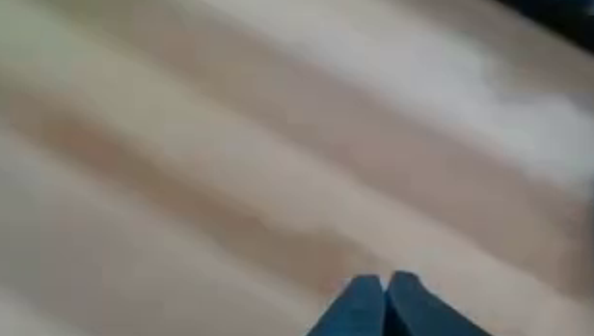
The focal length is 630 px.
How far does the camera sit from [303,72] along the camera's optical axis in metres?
0.225

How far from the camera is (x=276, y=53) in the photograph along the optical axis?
0.227m

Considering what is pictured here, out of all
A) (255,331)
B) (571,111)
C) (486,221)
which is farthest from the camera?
(571,111)

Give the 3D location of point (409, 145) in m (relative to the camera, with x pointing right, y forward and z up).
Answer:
(0.040, 0.220, 0.008)

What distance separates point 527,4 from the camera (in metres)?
0.243

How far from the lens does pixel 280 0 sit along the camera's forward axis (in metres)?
0.235

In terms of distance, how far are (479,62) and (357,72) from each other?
49mm

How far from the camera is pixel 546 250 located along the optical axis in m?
0.213

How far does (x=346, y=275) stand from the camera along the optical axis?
0.657ft

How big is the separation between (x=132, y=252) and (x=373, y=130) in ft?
0.298

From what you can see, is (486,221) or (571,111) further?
(571,111)

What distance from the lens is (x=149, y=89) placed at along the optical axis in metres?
0.215

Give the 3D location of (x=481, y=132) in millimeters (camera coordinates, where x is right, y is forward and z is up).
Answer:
(68, 226, 13)

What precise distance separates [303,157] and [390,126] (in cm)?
3.4

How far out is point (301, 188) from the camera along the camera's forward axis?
0.209 metres

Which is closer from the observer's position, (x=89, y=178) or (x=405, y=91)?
(x=89, y=178)

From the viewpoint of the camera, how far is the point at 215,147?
0.691ft

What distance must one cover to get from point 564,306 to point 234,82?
136 mm

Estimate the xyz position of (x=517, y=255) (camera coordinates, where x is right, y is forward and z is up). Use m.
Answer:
(0.076, 0.210, -0.030)

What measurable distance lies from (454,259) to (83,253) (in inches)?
4.66

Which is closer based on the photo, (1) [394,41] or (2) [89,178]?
(2) [89,178]

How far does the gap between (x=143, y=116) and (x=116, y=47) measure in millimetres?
28

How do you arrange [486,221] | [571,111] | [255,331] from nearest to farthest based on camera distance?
[255,331], [486,221], [571,111]
